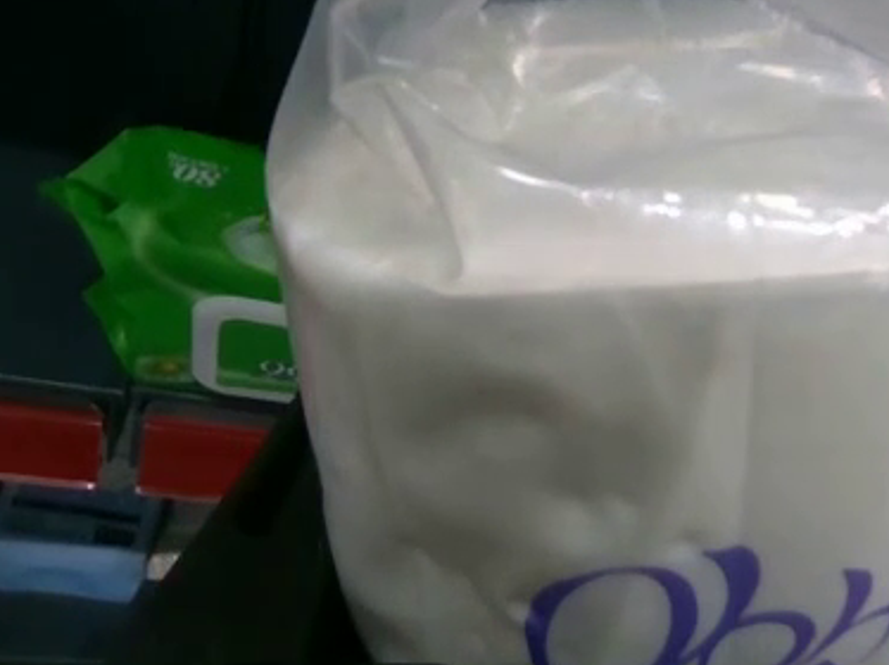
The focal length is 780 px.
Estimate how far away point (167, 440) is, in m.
0.339
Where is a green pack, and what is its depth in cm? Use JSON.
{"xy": [184, 260], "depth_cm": 27.4}
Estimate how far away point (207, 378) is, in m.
0.322
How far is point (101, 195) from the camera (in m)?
0.278
